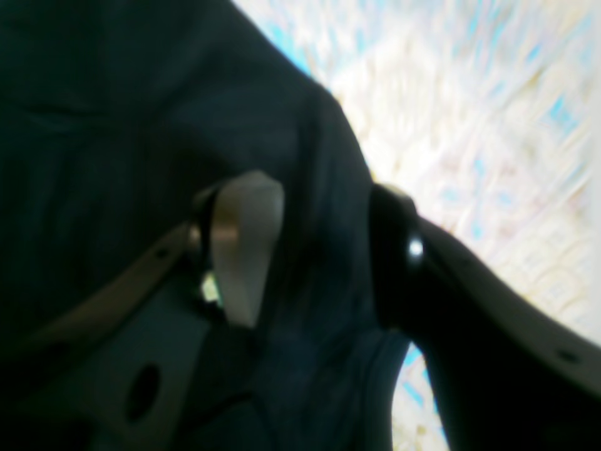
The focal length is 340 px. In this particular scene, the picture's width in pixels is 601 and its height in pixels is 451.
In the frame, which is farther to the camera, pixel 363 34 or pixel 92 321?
pixel 363 34

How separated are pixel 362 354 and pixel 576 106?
10.09 inches

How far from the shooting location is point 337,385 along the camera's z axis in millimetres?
242

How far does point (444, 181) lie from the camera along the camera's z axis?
253mm

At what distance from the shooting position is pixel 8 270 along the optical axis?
23.9 cm

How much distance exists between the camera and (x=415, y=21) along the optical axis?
26.2cm

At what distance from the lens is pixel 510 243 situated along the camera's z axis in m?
0.25

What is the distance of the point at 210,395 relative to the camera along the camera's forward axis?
0.24m

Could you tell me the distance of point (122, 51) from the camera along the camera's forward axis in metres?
0.25

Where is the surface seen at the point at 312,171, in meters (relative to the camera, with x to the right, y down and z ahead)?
(0.009, -0.039, 0.249)

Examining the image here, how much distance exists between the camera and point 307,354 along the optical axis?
24.2 centimetres

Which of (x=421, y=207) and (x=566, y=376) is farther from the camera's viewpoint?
(x=421, y=207)

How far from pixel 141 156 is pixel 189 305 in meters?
0.19

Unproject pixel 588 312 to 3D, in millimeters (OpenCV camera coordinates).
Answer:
(218, 66, 251)

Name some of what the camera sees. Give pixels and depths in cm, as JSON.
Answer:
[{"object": "T-shirt", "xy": [66, 124], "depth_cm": 24.5}]

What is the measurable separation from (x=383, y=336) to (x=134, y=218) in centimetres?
19.5

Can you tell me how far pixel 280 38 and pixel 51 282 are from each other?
0.24 metres
